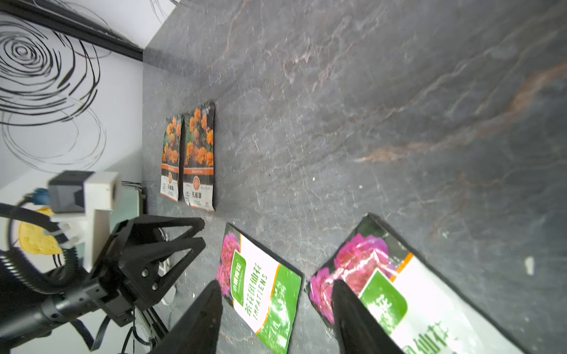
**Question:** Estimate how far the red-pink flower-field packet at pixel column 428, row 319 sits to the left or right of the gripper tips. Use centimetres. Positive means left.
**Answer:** -10.3

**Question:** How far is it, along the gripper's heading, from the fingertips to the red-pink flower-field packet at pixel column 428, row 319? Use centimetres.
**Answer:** 1.9

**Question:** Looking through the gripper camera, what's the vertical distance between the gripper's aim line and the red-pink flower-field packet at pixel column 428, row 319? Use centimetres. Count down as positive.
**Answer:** 5.5

